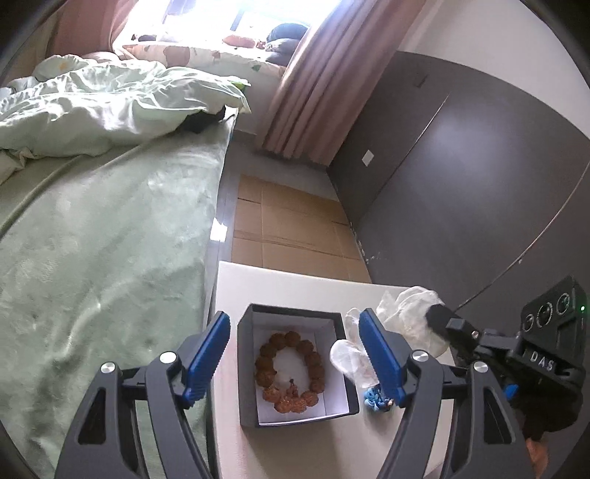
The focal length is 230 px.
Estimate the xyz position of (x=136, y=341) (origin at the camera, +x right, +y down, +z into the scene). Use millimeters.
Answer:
(-165, 93, 180)

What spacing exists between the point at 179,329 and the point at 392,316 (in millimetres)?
213

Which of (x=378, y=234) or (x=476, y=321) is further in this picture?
(x=378, y=234)

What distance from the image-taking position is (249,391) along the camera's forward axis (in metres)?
0.159

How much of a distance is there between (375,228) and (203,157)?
0.955m

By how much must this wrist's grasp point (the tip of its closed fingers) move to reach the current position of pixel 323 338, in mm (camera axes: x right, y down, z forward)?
(35, 67, 122)

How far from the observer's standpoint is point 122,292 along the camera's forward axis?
202 mm

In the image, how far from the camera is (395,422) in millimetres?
228

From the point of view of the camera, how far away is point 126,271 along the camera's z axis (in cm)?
22.0

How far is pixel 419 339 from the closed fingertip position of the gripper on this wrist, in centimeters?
9.0

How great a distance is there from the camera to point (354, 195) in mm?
1378

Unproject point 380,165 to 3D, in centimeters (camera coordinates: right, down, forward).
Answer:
(49.3, -50.1, 116.6)

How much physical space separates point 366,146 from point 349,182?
27.8 cm

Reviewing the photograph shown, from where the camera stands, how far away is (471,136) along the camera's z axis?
0.623m

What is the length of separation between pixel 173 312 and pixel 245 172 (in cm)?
122.3

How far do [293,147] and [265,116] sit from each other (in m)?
0.304

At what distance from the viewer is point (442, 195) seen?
78.1cm

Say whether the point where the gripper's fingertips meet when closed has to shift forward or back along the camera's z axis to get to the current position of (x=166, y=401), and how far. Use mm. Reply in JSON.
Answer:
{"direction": "back", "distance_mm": 80}

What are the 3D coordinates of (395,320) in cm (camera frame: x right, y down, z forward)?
(7.1, 4.8, 14.4)

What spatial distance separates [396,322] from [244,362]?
13.2cm

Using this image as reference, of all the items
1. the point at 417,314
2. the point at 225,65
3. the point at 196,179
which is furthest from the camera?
the point at 225,65

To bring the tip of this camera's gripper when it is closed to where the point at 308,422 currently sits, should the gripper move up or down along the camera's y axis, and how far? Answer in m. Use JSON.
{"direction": "down", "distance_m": 0.109}

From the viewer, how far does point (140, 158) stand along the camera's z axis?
35.3cm

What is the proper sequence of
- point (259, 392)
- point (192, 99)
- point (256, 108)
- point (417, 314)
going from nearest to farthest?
point (417, 314) < point (259, 392) < point (192, 99) < point (256, 108)

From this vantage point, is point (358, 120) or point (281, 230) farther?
point (358, 120)

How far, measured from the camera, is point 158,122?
15.46 inches

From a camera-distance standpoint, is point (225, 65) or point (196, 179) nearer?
point (196, 179)
